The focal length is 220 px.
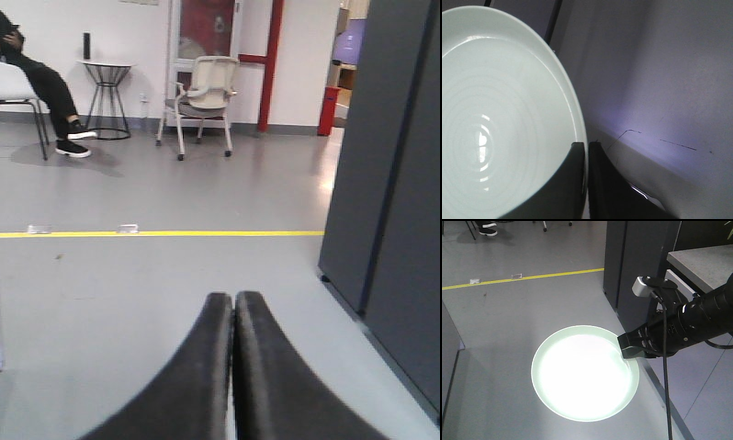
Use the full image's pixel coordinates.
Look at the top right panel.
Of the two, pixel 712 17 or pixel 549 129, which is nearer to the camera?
pixel 549 129

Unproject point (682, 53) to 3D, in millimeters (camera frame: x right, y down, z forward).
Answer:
(447, -230, 1060)

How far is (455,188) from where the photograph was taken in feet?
0.536

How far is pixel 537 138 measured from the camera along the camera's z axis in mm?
153

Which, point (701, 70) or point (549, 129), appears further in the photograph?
point (701, 70)

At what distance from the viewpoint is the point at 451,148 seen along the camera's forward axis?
167 millimetres

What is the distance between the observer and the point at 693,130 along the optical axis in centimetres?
97.2

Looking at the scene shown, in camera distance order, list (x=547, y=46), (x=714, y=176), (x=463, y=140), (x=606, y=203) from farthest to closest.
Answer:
1. (x=714, y=176)
2. (x=463, y=140)
3. (x=547, y=46)
4. (x=606, y=203)

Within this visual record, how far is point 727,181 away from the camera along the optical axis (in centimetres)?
98.3

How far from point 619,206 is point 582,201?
3.9 centimetres

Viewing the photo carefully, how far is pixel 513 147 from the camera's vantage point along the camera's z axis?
156mm

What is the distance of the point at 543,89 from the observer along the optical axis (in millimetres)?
153

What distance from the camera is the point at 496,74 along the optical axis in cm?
16.3

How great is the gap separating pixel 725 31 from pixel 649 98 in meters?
0.469

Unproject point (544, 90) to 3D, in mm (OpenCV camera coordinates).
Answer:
(-29, -8, 153)

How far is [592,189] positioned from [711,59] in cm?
110.4

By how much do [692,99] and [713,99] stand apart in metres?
0.084
